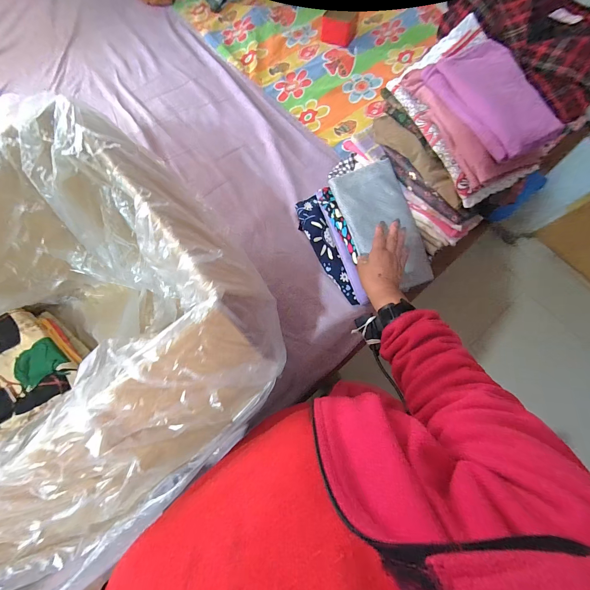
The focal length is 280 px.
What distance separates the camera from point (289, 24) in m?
0.966

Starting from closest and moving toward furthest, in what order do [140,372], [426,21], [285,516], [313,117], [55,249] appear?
[285,516]
[140,372]
[55,249]
[313,117]
[426,21]

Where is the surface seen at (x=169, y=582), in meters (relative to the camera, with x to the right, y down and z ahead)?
(-0.094, 0.216, 0.213)

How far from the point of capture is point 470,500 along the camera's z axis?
189mm

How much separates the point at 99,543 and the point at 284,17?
1.428 meters

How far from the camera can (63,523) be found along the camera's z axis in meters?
0.351

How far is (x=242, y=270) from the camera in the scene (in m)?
0.400

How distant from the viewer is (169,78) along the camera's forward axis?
0.885 meters

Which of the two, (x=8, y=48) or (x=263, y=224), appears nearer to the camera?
(x=263, y=224)

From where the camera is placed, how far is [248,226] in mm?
749

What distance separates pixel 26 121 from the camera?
0.385 metres

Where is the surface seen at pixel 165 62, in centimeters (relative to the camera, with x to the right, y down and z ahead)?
(-41.4, -74.1, 90.3)

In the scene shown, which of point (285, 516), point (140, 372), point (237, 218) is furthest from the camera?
point (237, 218)

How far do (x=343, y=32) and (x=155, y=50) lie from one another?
24.12 inches

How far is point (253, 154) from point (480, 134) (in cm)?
55.3

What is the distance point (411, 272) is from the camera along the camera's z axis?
65.4 centimetres

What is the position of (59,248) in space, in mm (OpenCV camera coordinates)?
(-441, -87, 531)

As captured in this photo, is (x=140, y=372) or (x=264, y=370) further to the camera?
(x=264, y=370)

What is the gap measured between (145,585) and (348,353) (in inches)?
20.42

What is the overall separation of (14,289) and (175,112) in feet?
2.169

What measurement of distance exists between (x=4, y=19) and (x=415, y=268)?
1.644m

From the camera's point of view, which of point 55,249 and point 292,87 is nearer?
point 55,249

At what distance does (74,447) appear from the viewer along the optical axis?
0.943ft
